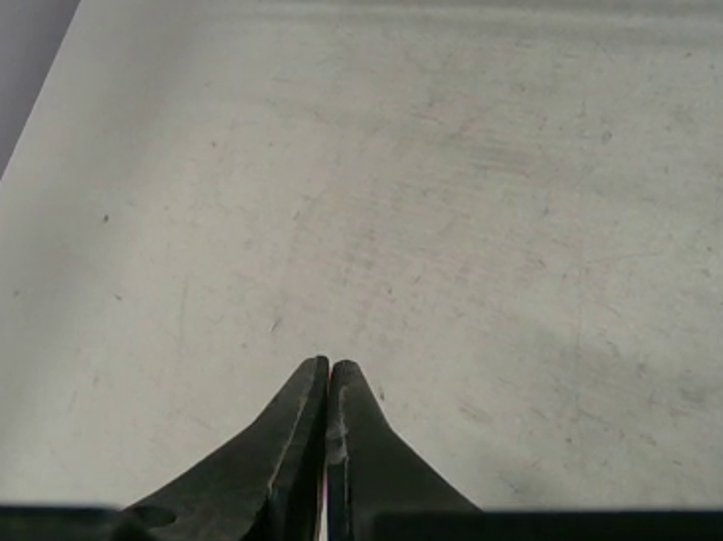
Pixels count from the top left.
Quick one: the point at (426, 217) nearer the lens than the point at (123, 317)?
Answer:
Yes.
Give me the range from the camera to the point at (580, 451). Measure in m.
Answer:
0.183 metres.
Depth estimate for the point at (292, 315), please. Measure in m.
Answer:
0.285 metres.
Who's closer to the camera, the point at (117, 126) or the point at (566, 406)?
Answer:
The point at (566, 406).
Give me the depth of the point at (239, 73). Measure in m.
Answer:
0.384 metres.
